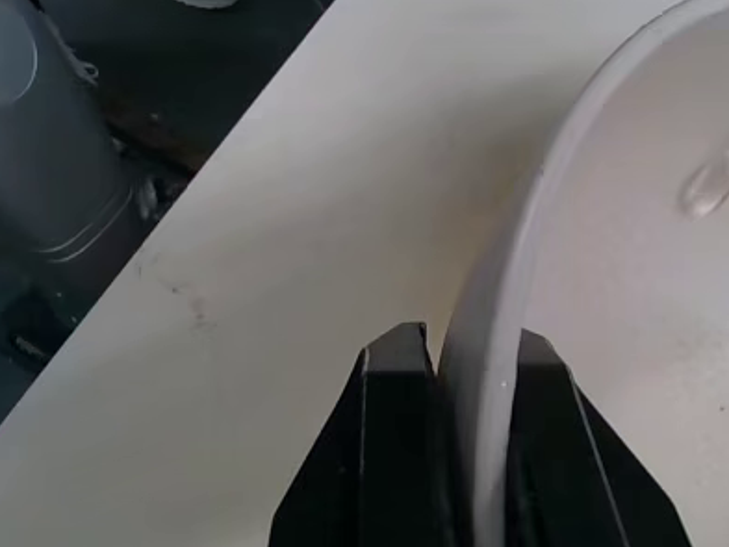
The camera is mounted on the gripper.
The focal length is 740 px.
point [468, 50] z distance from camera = 34.4 cm
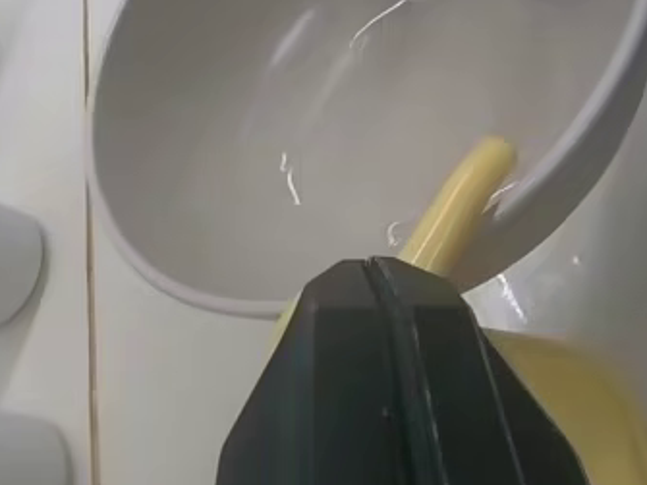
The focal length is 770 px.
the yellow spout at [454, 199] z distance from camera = 11.6 cm
